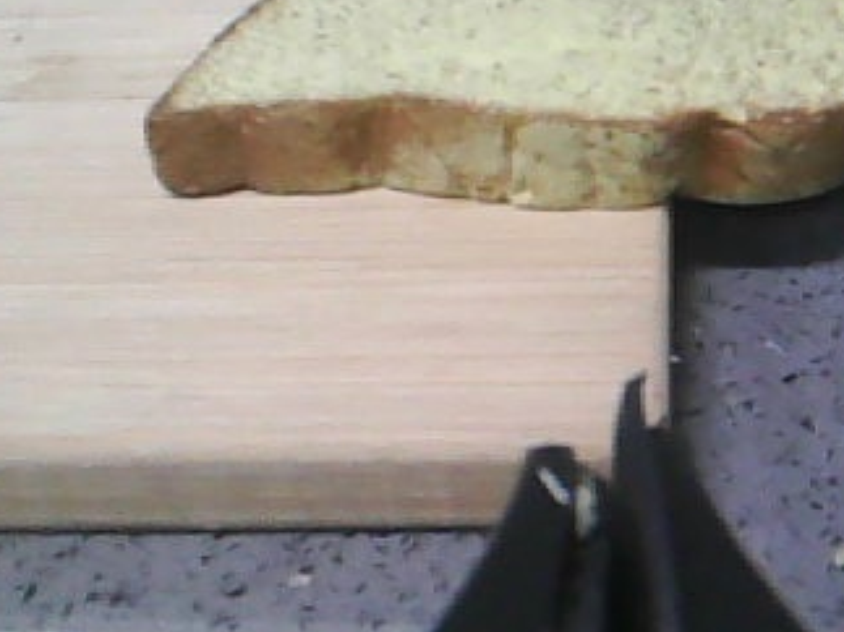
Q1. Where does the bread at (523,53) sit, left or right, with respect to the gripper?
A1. Left, judging by the image.

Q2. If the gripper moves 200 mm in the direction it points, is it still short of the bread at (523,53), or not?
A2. no

